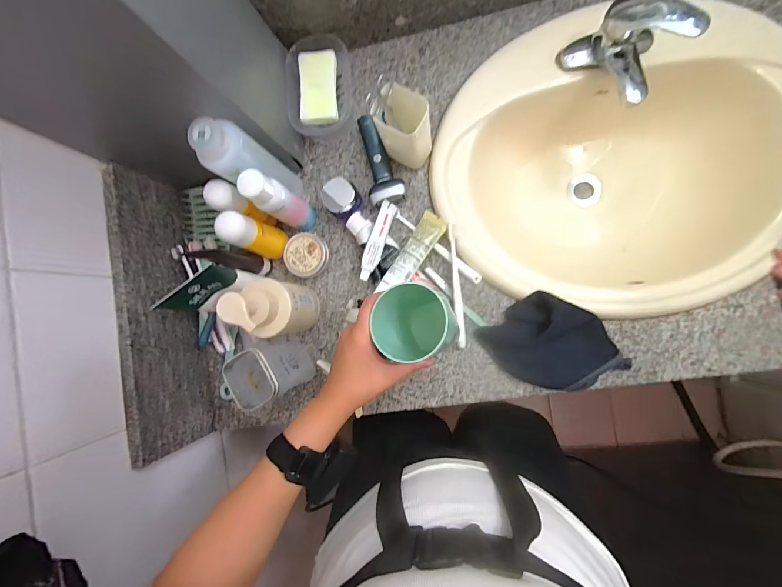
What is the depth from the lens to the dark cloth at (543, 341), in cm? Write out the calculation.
Edges: (518, 300), (583, 389)
True size across the line of sight ≈ 16.0 cm
Apparent size = √((583 − 518)² + (389 − 300)²) = 110 px
Focal length ≈ 370 px
Depth = focal length × true size ÷ apparent size = 370 × 16.0 ÷ 110 = 53.8 cm
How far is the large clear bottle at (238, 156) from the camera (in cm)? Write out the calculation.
Edges: (201, 117), (300, 196)
True size across the line of sight ≈ 17.8 cm
Apparent size = √((300 − 201)² + (196 − 117)²) = 127 px
Depth = focal length × true size ÷ apparent size = 370 × 17.8 ÷ 127 = 51.9 cm
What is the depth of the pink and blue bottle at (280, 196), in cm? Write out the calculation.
Edges: (237, 177), (315, 222)
True size across the line of sight ≈ 13.1 cm
Apparent size = √((315 − 237)² + (222 − 177)²) = 90 px
Depth = focal length × true size ÷ apparent size = 370 × 13.1 ÷ 90 = 53.9 cm
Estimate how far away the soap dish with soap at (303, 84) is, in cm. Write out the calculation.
Edges: (317, 35), (320, 138)
True size across the line of sight ≈ 16.6 cm
Apparent size = √((320 − 317)² + (138 − 35)²) = 103 px
Depth = focal length × true size ÷ apparent size = 370 × 16.6 ÷ 103 = 59.6 cm
